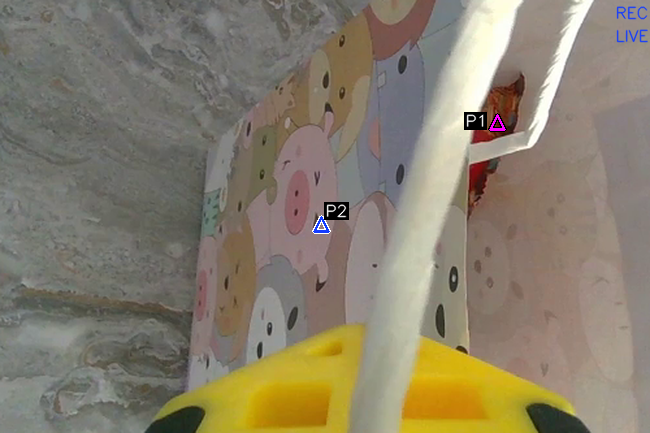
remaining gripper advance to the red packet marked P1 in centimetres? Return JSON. {"answer_cm": 14.7}
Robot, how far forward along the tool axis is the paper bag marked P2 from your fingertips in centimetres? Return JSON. {"answer_cm": 8.4}
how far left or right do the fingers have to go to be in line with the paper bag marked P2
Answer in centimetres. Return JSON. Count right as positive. {"right_cm": -1.3}
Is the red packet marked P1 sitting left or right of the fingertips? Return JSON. {"answer": "right"}
